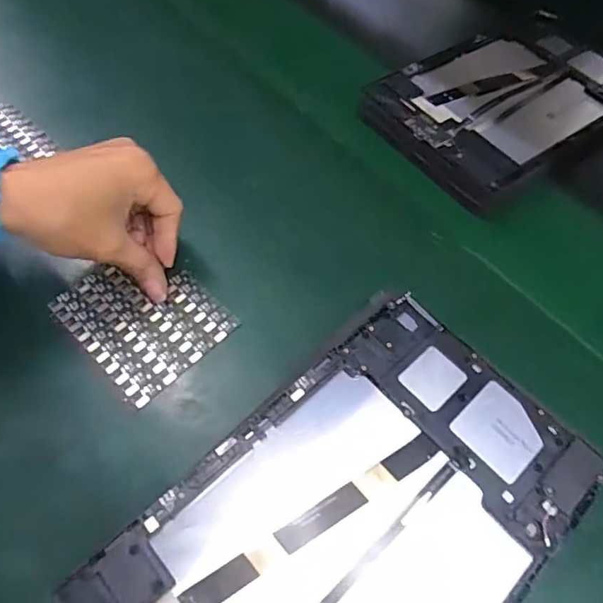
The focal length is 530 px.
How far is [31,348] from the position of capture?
1.133ft

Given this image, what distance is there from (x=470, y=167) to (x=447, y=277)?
9.6 cm

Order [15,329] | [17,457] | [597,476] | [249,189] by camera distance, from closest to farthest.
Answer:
[597,476], [17,457], [15,329], [249,189]

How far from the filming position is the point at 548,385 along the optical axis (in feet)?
1.036

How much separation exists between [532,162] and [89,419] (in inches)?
14.29

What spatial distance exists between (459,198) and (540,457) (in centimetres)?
19.5

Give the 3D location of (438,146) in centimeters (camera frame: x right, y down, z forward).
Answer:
(10.7, -12.1, 40.6)

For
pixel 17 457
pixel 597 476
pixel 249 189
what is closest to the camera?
pixel 597 476

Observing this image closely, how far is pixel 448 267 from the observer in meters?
0.368

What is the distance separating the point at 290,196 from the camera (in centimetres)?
41.1

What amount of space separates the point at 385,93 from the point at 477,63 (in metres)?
0.101

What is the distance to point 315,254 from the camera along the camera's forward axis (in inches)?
15.51

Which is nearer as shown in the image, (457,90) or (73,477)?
(73,477)

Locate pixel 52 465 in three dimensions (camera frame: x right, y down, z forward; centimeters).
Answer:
(-13.8, 9.1, 31.0)

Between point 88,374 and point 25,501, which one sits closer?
point 25,501

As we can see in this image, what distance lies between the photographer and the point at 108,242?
0.315 m

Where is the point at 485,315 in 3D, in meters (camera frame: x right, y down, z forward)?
(0.118, 0.009, 0.339)

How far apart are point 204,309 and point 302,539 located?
15.3cm

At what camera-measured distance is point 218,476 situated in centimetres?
28.2

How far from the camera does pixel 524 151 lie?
406 mm

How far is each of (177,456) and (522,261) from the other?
260 millimetres

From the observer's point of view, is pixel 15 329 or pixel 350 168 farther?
pixel 350 168

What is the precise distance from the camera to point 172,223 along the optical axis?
13.16 inches
